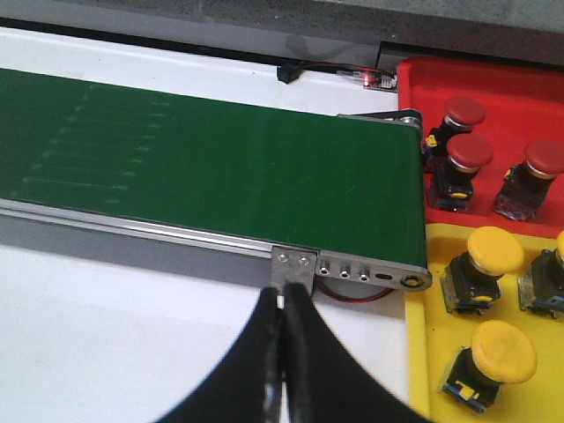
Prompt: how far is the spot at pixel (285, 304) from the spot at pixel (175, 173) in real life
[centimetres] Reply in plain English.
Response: The straight-line distance between the spot at pixel (175, 173) and the spot at pixel (285, 304) is 26.8 cm.

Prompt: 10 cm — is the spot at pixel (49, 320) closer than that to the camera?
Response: no

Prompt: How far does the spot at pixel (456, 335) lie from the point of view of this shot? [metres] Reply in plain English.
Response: Along the camera's viewing axis, the spot at pixel (456, 335) is 0.340 m out.

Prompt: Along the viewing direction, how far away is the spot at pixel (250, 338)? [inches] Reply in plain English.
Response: Along the camera's viewing axis, the spot at pixel (250, 338) is 3.4 in out.

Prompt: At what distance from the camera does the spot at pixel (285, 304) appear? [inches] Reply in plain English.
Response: The camera sees the spot at pixel (285, 304) at a depth of 4.0 in.

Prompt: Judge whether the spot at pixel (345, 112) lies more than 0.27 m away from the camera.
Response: yes

